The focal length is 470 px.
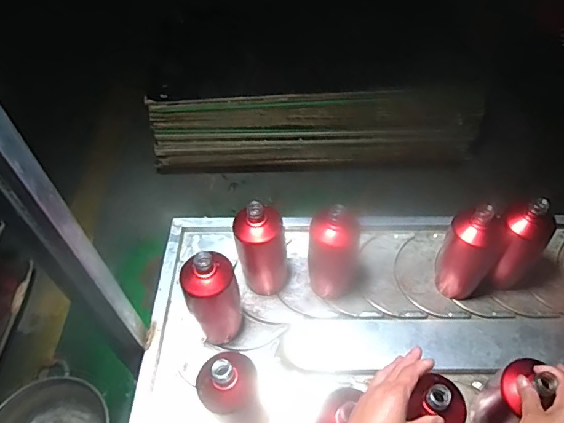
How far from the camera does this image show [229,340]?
814mm

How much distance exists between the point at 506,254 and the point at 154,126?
4.519 ft

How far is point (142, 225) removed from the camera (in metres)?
1.963

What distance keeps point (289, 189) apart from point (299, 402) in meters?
1.295

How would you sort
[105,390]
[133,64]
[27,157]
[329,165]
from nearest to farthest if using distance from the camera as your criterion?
[27,157]
[105,390]
[133,64]
[329,165]

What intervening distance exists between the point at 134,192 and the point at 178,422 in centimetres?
133.3

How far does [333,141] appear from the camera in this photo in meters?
1.823

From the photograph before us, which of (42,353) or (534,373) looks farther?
(42,353)

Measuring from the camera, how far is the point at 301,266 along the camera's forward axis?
889mm

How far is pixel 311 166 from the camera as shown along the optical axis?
191.9cm

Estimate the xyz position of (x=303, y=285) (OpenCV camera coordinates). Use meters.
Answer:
(0.040, 0.137, 0.875)

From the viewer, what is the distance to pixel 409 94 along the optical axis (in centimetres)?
170.9

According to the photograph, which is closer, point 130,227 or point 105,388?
point 105,388

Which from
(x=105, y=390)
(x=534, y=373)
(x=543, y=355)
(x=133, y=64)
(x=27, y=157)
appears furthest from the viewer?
(x=133, y=64)

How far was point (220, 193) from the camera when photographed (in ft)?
6.650

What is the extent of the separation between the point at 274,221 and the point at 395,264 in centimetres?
27.8

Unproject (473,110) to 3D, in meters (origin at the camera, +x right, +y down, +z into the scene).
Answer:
(0.697, -0.365, 1.692)

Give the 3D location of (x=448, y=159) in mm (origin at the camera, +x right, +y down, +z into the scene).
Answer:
(634, -198, 1777)

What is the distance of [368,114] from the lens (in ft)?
5.739

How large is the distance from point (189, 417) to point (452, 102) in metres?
1.420

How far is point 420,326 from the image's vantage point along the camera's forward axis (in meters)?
0.802

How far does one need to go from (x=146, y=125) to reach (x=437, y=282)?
1.367 meters

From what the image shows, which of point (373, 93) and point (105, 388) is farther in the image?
point (373, 93)
